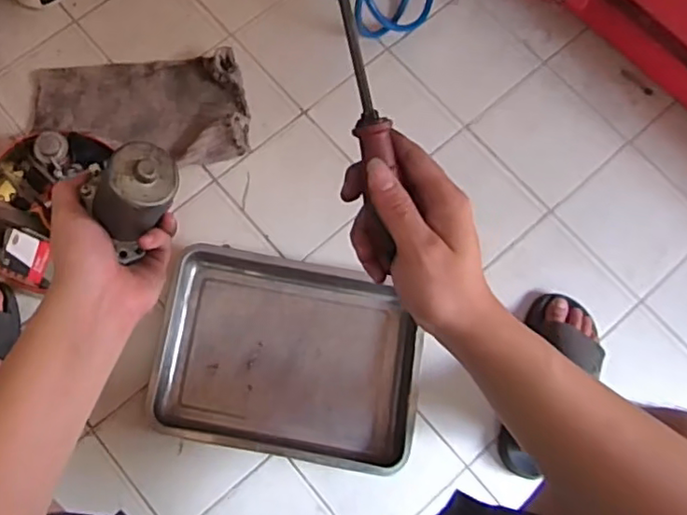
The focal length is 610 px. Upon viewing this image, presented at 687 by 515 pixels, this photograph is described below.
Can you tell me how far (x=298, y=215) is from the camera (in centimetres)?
101.0

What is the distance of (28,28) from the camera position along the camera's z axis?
992mm

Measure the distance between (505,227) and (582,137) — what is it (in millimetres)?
209

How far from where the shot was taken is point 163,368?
87.4 centimetres

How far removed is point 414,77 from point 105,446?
31.90 inches

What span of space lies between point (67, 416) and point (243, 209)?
0.647 metres

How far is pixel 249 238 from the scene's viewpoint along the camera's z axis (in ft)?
3.244

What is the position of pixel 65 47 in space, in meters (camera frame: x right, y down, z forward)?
(-0.488, -0.371, 1.005)

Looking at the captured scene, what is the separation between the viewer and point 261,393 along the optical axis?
93.0 cm

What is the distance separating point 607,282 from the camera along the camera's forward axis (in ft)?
3.655

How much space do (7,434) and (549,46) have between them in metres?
1.112

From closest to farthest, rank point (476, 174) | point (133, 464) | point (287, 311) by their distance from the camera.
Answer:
1. point (133, 464)
2. point (287, 311)
3. point (476, 174)

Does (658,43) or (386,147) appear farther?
(658,43)

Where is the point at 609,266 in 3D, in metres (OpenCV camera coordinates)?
(0.430, 0.016, 1.118)

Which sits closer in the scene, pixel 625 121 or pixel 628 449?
pixel 628 449

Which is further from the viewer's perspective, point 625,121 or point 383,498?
point 625,121

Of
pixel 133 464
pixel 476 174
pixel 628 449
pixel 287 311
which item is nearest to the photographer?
pixel 628 449

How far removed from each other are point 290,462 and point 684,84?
0.931 metres

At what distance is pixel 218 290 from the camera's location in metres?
0.940

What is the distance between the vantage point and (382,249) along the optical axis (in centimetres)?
43.7

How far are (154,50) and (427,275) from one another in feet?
2.755

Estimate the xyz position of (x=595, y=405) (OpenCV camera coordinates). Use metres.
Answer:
(0.151, 0.092, 0.413)

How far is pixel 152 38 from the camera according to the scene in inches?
41.04
